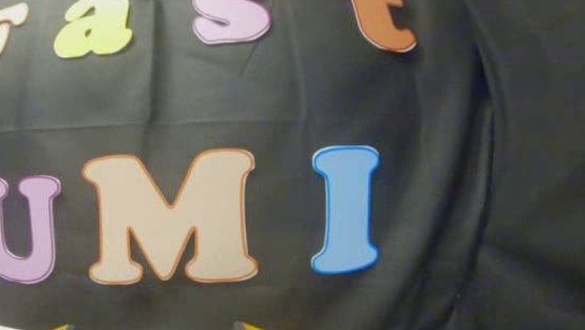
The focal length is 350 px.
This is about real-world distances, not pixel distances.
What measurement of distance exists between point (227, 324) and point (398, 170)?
0.560m

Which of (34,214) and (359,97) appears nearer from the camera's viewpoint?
(34,214)

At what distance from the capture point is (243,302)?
700 millimetres

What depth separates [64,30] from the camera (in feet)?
2.341

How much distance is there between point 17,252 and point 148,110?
1.676ft

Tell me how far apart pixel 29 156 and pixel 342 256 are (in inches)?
31.12

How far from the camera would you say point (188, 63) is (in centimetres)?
76.4

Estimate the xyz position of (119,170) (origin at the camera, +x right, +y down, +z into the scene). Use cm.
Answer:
(-37.5, 1.1, 68.5)

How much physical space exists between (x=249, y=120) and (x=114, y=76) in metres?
0.347

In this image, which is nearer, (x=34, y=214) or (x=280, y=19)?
(x=34, y=214)

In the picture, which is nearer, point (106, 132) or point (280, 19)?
point (106, 132)

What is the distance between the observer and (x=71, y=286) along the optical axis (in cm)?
61.8

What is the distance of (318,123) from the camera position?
79.4 cm

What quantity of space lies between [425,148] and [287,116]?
1.198ft

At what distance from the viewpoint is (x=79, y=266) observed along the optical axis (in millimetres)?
631

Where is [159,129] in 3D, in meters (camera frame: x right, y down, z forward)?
(-0.291, -0.092, 0.722)

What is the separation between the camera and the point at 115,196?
67.4 cm

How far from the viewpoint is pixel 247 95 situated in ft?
2.549

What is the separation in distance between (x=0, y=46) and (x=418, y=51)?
1175 millimetres

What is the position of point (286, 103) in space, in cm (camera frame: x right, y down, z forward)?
(-0.9, -15.7, 78.9)

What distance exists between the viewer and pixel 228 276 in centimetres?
70.1
